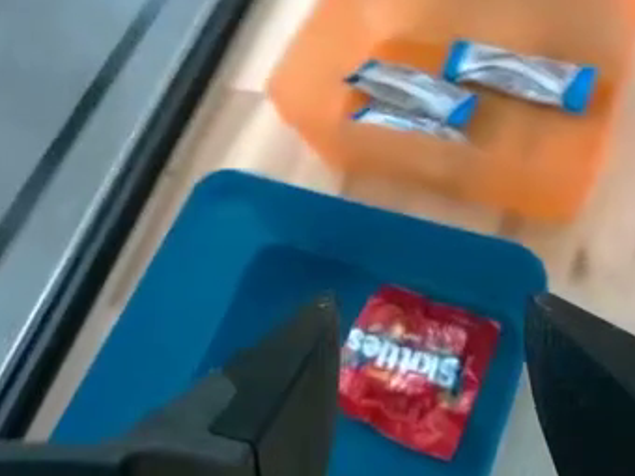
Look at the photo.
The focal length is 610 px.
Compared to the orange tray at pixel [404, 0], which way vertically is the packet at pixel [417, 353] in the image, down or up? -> down
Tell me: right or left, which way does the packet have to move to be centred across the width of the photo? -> left
